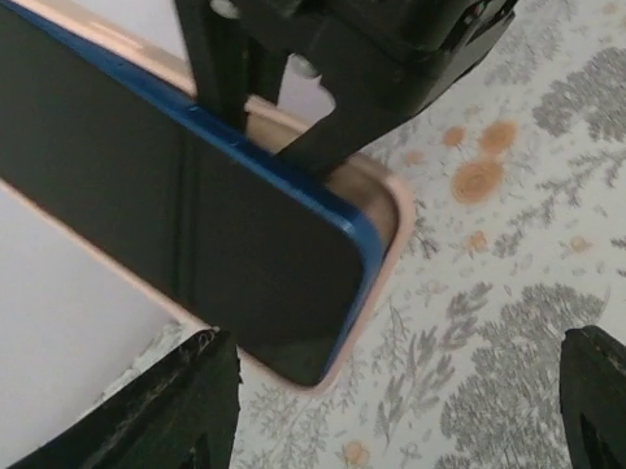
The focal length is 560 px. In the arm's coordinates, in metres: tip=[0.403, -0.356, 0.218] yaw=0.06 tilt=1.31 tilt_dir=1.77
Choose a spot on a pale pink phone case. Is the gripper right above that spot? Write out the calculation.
Pale pink phone case: at (374, 190)
Going straight down, the gripper lands: below the image
Gap right in the image: about -0.011 m
Gap up in the image: about 0.052 m
Image right, in the arm's axes = (cos(yaw), sin(yaw)) = (cos(0.06), sin(0.06)) = (0.998, 0.060)
Image up, in the arm's axes = (-sin(yaw), cos(yaw)) = (-0.060, 0.998)
Move = gap right * image right + gap up * image up = -0.011 * (0.998, 0.060) + 0.052 * (-0.060, 0.998) = (-0.014, 0.051) m
New position = tip + move = (0.403, -0.356) + (-0.014, 0.051) = (0.389, -0.305) m
Length of the move = sqrt((-0.014)^2 + 0.051^2) = 0.053 m
Lined up (within 0.02 m)? 0.053 >= 0.02, so no
